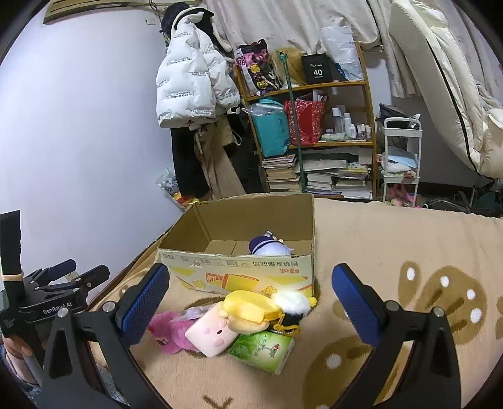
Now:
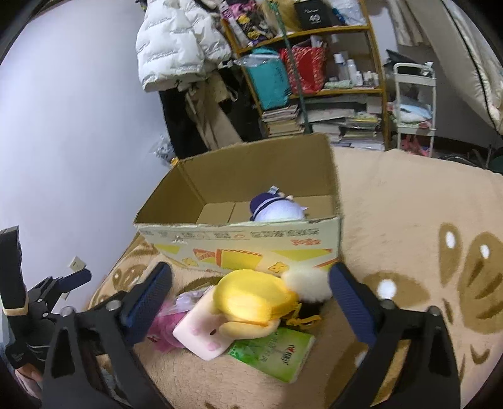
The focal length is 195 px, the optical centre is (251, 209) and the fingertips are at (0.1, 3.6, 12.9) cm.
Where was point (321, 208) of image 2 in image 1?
[303, 249]
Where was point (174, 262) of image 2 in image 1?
[184, 283]
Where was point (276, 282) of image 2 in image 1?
[267, 300]
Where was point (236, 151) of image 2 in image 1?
[242, 201]
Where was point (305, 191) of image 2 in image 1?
[292, 237]
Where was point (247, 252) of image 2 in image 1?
[248, 277]
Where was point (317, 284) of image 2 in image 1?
[296, 303]
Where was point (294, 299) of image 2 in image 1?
[280, 310]
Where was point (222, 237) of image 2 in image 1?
[232, 264]
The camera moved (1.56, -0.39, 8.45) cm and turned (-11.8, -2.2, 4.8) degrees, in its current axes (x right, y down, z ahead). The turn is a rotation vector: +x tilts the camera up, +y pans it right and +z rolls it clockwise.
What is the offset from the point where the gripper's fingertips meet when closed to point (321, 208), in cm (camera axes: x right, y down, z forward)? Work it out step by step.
In image 1: (303, 249)
Lens distortion: small
With the camera's turn undone = (303, 249) rotated by (11.8, 2.2, -4.8) degrees = (312, 204)
Parallax in x = 312 − 321 = -9 px, too small to triangulate
Estimated depth ≈ 28.3 cm
Right of the camera ≈ 10.8 cm
Down from the camera ≈ -0.1 cm
Offset = (right, down, depth) − fingertips = (10.8, -0.1, 28.3) − (0.1, 3.6, 12.9) = (10.7, -3.7, 15.4) cm
Would the fingertips close on that exact spot? no
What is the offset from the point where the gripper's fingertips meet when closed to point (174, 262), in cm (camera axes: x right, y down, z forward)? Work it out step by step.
In image 1: (184, 283)
Lens distortion: small
With the camera's turn undone = (184, 283) rotated by (11.8, 2.2, -4.8) degrees = (200, 244)
Parallax in x = 200 − 174 = 26 px
Pixels from centre = 200 − 251 = -51 px
Depth = (focal length × move right − pixels from centre × move ahead) / parallax = (195 × 1.56 − (-51) × 8.45) / 26 = (304.2 − (-430.95)) / 26 = 735.15 / 26 = 28.3 cm
Right of the camera ≈ -12.0 cm
Down from the camera ≈ 8.5 cm
Offset = (right, down, depth) − fingertips = (-12.0, 8.5, 28.3) − (0.1, 3.6, 12.9) = (-12.1, 4.9, 15.4) cm
Would the fingertips close on that exact spot? no
